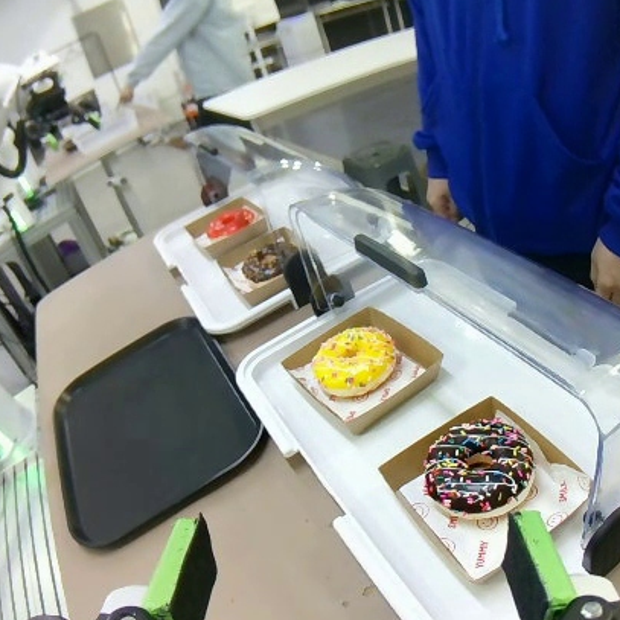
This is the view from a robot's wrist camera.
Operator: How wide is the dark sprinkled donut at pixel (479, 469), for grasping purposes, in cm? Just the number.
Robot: 9.0
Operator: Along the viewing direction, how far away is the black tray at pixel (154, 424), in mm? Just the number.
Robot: 640
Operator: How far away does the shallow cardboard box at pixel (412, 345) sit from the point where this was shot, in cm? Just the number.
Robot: 59.8
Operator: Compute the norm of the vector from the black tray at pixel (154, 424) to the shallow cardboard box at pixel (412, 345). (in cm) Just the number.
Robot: 33.6
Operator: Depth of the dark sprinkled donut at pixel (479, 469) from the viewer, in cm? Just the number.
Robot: 44.3
